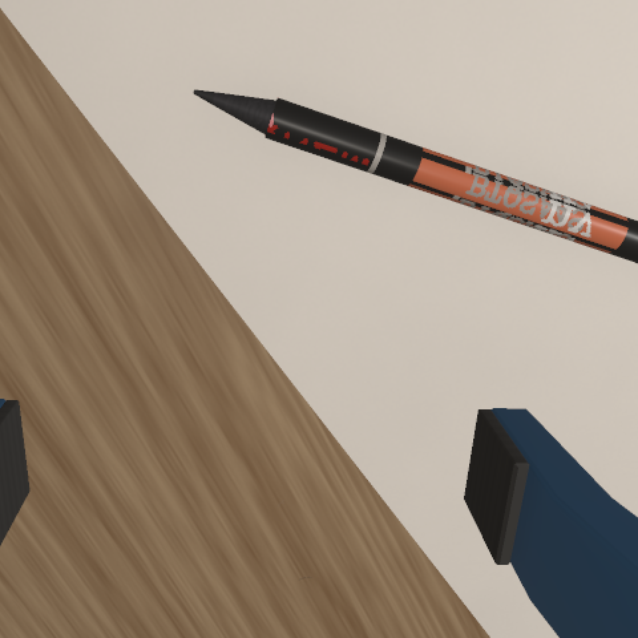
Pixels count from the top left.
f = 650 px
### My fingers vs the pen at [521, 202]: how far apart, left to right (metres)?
right by 0.053 metres

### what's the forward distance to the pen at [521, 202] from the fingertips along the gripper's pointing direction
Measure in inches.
approx. 1.1 inches

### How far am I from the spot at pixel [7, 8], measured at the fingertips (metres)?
approx. 0.095 metres

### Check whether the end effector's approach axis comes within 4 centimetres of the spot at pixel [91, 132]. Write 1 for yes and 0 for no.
0

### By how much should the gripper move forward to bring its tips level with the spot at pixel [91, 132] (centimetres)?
approx. 3.9 centimetres

